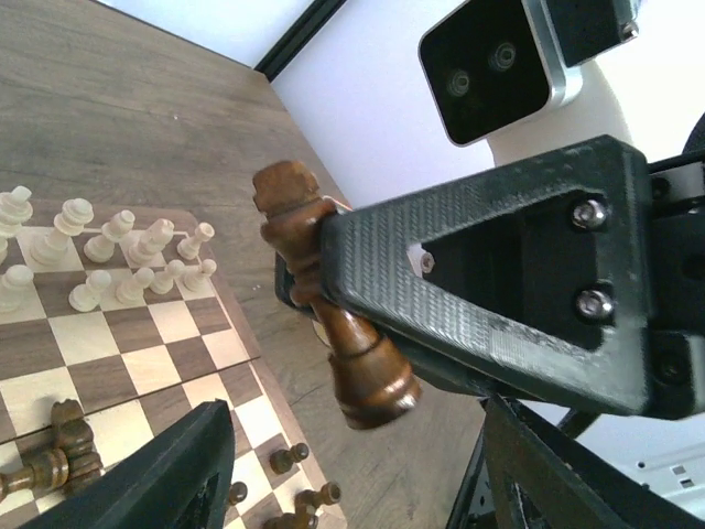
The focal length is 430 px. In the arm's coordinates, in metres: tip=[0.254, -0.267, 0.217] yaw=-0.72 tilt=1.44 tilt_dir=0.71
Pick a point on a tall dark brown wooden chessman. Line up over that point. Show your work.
Tall dark brown wooden chessman: at (362, 374)
Spot straight below the gripper: (359, 425)
Error right in the picture ≈ -0.016 m
Error up in the picture ≈ -0.003 m
Picture right, in the arm's axes = (cos(yaw), sin(yaw)) = (cos(-0.72), sin(-0.72)) = (0.752, -0.659)
Picture up, in the arm's axes = (-sin(yaw), cos(yaw)) = (0.659, 0.752)
Move = error right * picture right + error up * picture up = -0.016 * (0.752, -0.659) + (-0.003) * (0.659, 0.752) = (-0.014, 0.008) m
New position = tip + move = (0.254, -0.267) + (-0.014, 0.008) = (0.240, -0.259) m
Distance to move = sqrt((-0.014)^2 + 0.008^2) = 0.016 m
Already lined up (within 0.02 m)? 0.016 < 0.02, so yes
